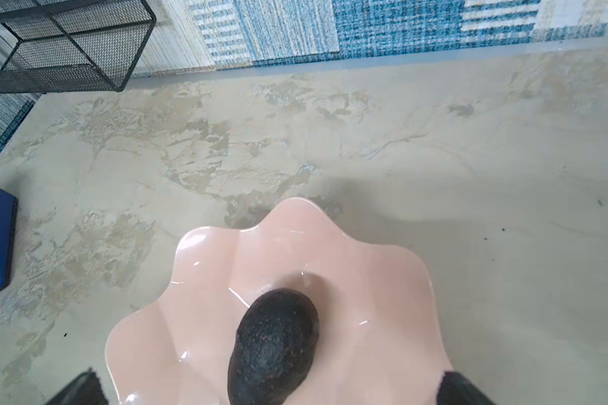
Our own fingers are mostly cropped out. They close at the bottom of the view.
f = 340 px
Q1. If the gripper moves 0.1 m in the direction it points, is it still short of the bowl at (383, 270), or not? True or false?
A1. True.

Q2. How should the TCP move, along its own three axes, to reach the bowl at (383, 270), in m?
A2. 0.082 m right; 0.060 m down; 0.130 m forward.

